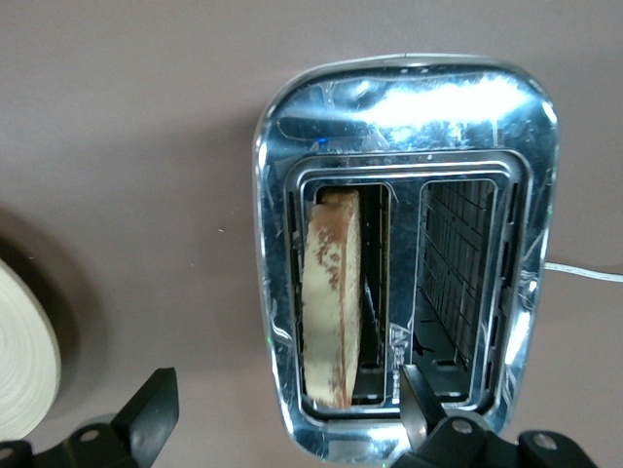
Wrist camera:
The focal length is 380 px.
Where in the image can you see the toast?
(331, 297)

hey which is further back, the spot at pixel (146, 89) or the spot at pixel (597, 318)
The spot at pixel (597, 318)

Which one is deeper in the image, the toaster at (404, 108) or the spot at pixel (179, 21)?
The spot at pixel (179, 21)

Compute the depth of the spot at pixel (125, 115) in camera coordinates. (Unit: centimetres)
34.9 centimetres

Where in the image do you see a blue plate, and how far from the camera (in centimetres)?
Can't see any blue plate

